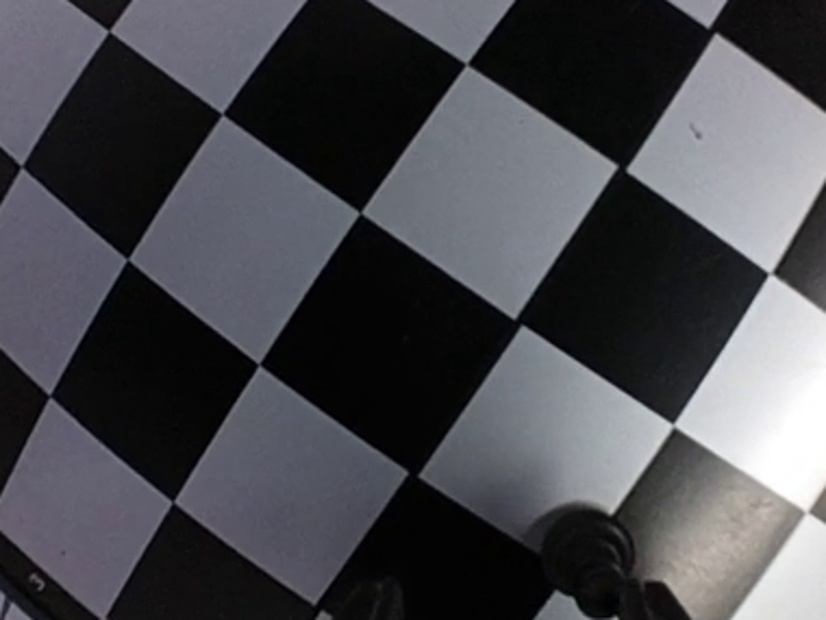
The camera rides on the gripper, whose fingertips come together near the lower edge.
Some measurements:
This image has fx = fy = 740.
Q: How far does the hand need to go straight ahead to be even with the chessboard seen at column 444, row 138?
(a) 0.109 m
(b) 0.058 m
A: (b)
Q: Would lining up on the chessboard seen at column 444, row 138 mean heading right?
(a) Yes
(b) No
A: (b)
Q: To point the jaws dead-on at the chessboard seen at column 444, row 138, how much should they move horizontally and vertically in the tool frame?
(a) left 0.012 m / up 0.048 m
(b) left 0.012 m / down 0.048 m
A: (a)
